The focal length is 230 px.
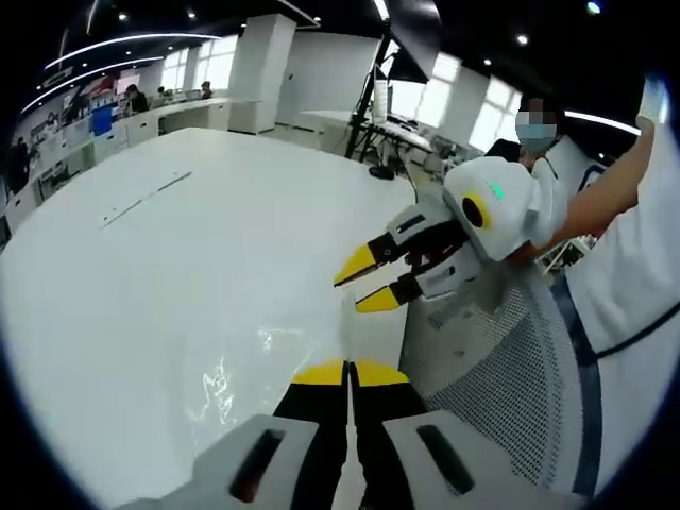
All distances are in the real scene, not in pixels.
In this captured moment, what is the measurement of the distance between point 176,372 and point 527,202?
33.1 cm

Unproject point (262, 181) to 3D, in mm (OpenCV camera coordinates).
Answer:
(-201, -183, 496)

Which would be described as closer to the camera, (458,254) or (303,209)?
(458,254)

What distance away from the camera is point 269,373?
0.196 m

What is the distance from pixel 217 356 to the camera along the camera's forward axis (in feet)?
0.624

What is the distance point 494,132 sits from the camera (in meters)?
2.973

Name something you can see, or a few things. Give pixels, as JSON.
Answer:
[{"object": "clear plastic zip bag", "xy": [266, 356]}]

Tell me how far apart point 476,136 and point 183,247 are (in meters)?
4.499

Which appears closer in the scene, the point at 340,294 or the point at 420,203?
the point at 420,203

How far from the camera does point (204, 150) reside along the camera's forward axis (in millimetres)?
597

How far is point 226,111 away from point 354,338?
3550mm

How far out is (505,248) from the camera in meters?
0.126

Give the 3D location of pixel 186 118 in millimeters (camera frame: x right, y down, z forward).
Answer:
(-2170, -1882, 2019)

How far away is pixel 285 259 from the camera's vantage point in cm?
32.3

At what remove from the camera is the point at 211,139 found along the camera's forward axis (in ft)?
2.298

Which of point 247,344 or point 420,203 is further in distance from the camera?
point 247,344

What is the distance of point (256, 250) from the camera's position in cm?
32.3

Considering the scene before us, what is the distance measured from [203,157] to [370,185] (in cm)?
53.2
